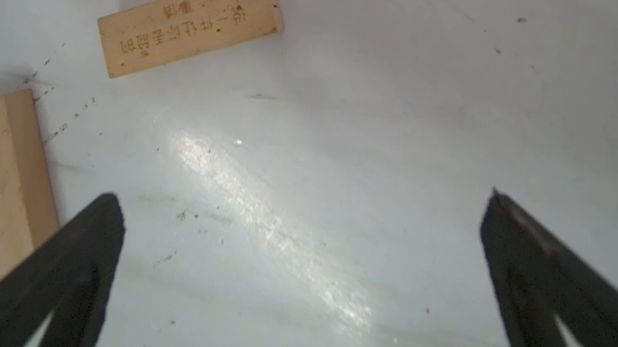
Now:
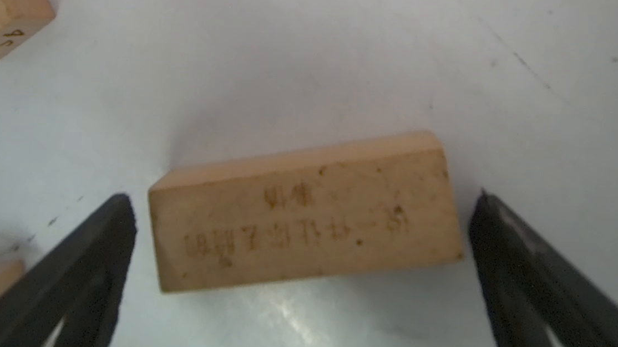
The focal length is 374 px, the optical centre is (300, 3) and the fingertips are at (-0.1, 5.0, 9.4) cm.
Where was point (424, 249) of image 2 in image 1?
[254, 28]
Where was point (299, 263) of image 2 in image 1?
[186, 47]
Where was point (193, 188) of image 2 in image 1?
[123, 12]
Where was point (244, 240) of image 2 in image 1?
[154, 39]
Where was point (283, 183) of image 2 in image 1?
[174, 2]
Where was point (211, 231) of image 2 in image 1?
[135, 36]
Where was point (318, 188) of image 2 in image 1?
[193, 2]
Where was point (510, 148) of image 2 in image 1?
out of view
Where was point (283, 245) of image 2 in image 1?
[176, 38]
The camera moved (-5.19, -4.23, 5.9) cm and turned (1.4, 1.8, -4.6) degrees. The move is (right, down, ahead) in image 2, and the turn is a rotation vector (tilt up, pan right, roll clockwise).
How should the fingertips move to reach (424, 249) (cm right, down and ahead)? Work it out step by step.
Same point in image 1: (254, 28)
Lens distortion: small
Without the rotation = (254, 28) rotated by (-1.4, -1.8, 4.6) degrees = (240, 33)
Shift in y = 33 - 249 = -216 px
Pixels from centre = 33 - 3 = 30 px
Depth = (focal length * move down - pixels from centre * move ahead) / shift = (374 * (-4.23) - 30 * 5.9) / (-216) = (-1582.02 - 177) / (-216) = -1759.02 / (-216) = 8.1 cm
Right of the camera ~ 2.7 cm
Down from the camera ~ 5.0 cm
Offset = (right, down, depth) - fingertips = (2.7, 5.0, 8.1) - (-0.1, 5.0, 9.4) = (2.8, 0.0, -1.3) cm
Would closing now pinch that exact spot? maybe
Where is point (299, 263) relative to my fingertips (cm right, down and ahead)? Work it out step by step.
Same point in image 1: (186, 47)
Lens distortion: small
Without the rotation = (186, 47) rotated by (-1.4, -1.8, 4.6) degrees = (169, 47)
Shift in y = 47 - 263 = -216 px
Pixels from centre = 47 - 3 = 44 px
Depth = (focal length * move down - pixels from centre * move ahead) / shift = (374 * (-4.23) - 44 * 5.9) / (-216) = (-1582.02 - 259.6) / (-216) = -1841.62 / (-216) = 8.5 cm
Right of the camera ~ 0.0 cm
Down from the camera ~ 5.6 cm
Offset = (right, down, depth) - fingertips = (0.0, 5.6, 8.5) - (-0.1, 5.0, 9.4) = (0.1, 0.6, -0.9) cm
Would closing now pinch that exact spot? yes
